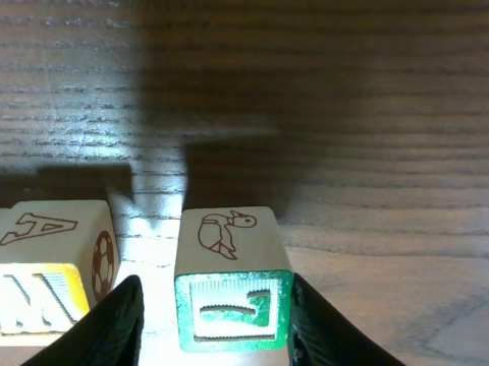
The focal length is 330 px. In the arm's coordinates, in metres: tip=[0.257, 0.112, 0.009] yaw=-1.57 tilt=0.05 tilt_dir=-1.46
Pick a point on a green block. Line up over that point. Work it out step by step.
Green block: at (232, 280)
Going straight down, the gripper lands at: (207, 302)
Offset right in the picture ~ 0.006 m
Offset up in the picture ~ 0.016 m
Picture right, in the arm's axes = (cos(yaw), sin(yaw)) = (cos(-1.57), sin(-1.57)) = (0.001, -1.000)
Picture up, in the arm's axes = (-sin(yaw), cos(yaw)) = (1.000, 0.001)
Move = offset right * picture right + offset up * picture up = 0.006 * (0.001, -1.000) + 0.016 * (1.000, 0.001) = (0.016, -0.006) m
New position = tip + move = (0.257, 0.112) + (0.016, -0.006) = (0.273, 0.106) m
Distance to move = sqrt(0.016**2 + (-0.006)**2) = 0.017 m
Lined up already (within 0.02 m)? 0.017 < 0.02, so yes
